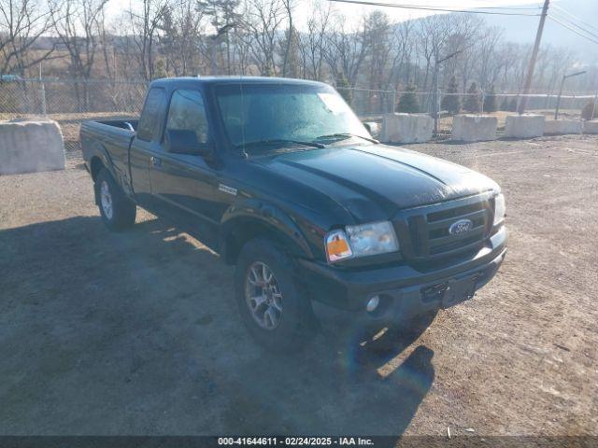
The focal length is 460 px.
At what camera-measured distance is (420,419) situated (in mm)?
2818

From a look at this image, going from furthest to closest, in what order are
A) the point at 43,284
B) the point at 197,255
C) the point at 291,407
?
the point at 197,255, the point at 43,284, the point at 291,407

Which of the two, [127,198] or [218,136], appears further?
[127,198]

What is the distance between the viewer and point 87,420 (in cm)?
278

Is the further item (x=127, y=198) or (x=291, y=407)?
(x=127, y=198)

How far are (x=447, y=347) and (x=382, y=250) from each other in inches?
48.6

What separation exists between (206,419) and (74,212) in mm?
5653

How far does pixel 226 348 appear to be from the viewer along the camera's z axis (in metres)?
3.56

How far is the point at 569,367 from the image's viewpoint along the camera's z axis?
3.34 m

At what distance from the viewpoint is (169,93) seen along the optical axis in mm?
4625

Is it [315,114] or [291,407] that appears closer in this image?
[291,407]

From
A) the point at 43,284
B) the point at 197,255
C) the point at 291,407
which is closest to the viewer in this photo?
the point at 291,407

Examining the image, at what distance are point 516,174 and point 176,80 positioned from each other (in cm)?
900

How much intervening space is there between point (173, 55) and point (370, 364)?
44.4 metres

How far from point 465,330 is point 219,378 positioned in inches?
81.5

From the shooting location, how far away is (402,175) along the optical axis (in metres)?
3.31

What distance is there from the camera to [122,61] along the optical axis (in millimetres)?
47344

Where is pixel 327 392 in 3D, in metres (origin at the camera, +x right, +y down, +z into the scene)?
(0.19, 1.13, 3.06)

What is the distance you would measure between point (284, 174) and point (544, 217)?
18.3 feet

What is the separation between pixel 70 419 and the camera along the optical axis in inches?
110

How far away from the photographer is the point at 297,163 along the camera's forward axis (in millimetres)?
3477

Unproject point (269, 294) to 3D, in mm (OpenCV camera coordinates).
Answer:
(-221, 529, 3420)

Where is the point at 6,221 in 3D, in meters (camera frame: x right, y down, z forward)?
(-4.35, -0.03, 6.77)
